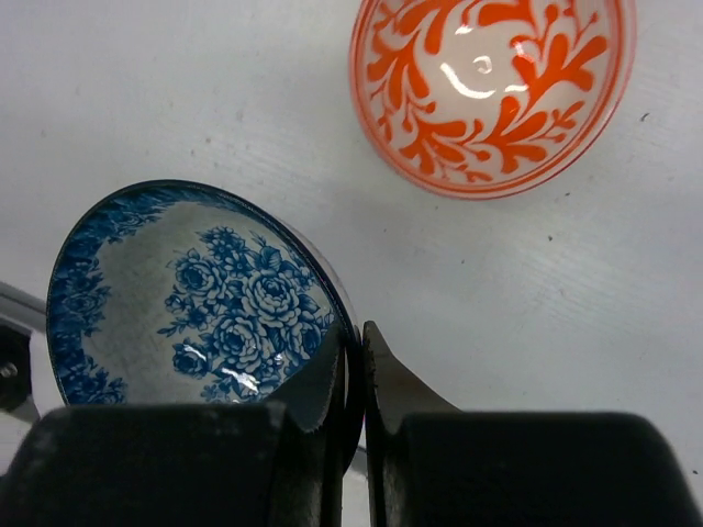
The estimated distance from the orange-patterned bowl at (494, 88) to the blue-flowered bowl at (187, 296) is 18 centimetres.
Given the blue-flowered bowl at (187, 296) and the orange-patterned bowl at (494, 88), the farther one from the lens is the orange-patterned bowl.
Comparing how far the point at (581, 213) and the point at (13, 265) are from the camera, the farther is the point at (13, 265).
In the real scene, the point at (13, 265) and the point at (629, 395) are separated by 49 centimetres, point to point.
The point at (269, 239) and the point at (218, 380) sit about 7 centimetres from each other.
